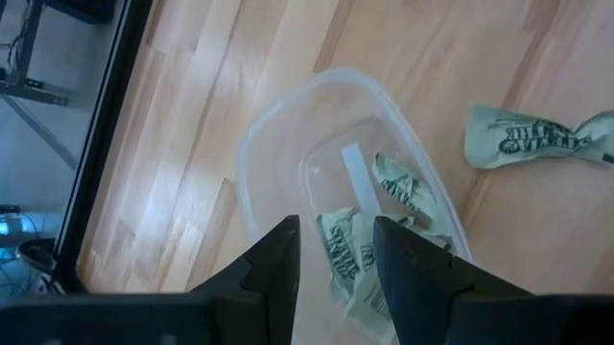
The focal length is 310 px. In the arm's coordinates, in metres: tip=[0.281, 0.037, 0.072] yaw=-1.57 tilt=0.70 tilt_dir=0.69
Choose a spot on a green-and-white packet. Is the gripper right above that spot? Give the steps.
Green-and-white packet: at (510, 137)
Spot straight below the gripper: (391, 229)
Error right in the picture ≈ 0.060 m
Error up in the picture ≈ 0.040 m
Picture right, in the arm's axes = (cos(yaw), sin(yaw)) = (cos(-1.57), sin(-1.57)) = (0.001, -1.000)
Picture up, in the arm's axes = (-sin(yaw), cos(yaw)) = (1.000, 0.001)
Move = error right × picture right + error up × picture up = 0.060 × (0.001, -1.000) + 0.040 × (1.000, 0.001) = (0.040, -0.060) m
New position = tip + move = (0.281, 0.037) + (0.040, -0.060) = (0.321, -0.023) m
Length of the move = √(0.040² + (-0.060)²) = 0.072 m
Lined up (within 0.02 m)? 0.072 ≥ 0.02, so no
